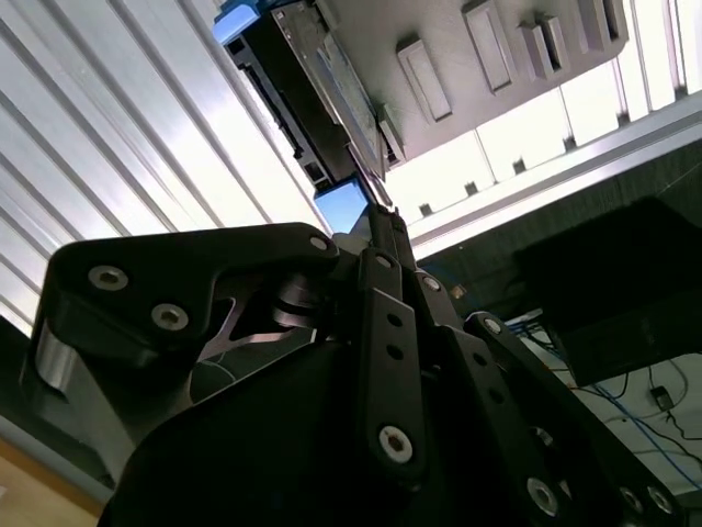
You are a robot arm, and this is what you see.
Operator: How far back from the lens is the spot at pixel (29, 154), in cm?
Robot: 33.9 centimetres
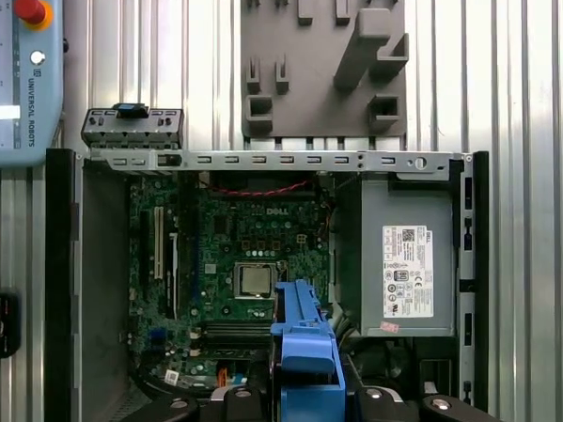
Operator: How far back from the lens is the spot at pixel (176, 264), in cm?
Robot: 37.8 centimetres
